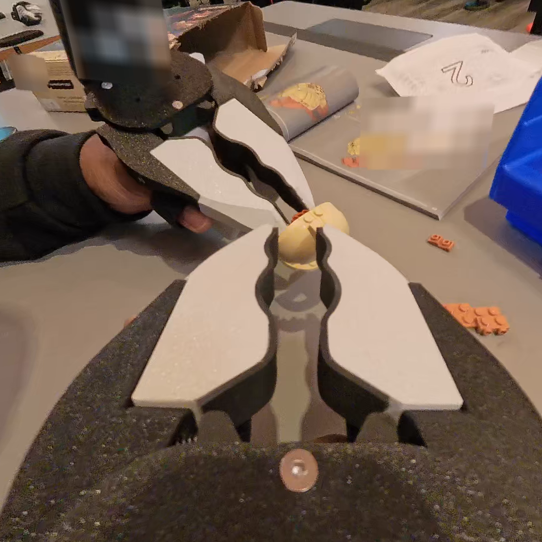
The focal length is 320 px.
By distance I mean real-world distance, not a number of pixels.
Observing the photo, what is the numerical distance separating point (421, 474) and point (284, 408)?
13.6cm

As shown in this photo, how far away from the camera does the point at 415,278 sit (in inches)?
8.31

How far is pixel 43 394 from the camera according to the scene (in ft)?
0.703

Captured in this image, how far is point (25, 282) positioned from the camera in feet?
0.935

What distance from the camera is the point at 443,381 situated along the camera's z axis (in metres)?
0.066

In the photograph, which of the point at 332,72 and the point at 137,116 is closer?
the point at 137,116

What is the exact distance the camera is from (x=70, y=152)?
0.239m

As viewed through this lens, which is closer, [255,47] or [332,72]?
[332,72]

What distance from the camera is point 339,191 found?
283 millimetres

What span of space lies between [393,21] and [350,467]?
0.760m

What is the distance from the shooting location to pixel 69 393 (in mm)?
70

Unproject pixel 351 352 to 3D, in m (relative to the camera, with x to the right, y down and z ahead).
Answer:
(0.019, 0.019, 0.074)

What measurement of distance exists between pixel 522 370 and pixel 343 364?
154 millimetres

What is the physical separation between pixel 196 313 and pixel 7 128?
617 millimetres

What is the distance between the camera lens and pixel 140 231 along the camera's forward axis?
29.9cm

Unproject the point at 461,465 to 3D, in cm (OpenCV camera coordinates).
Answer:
(3.3, 3.3, 5.4)

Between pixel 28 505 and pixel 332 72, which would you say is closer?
pixel 28 505
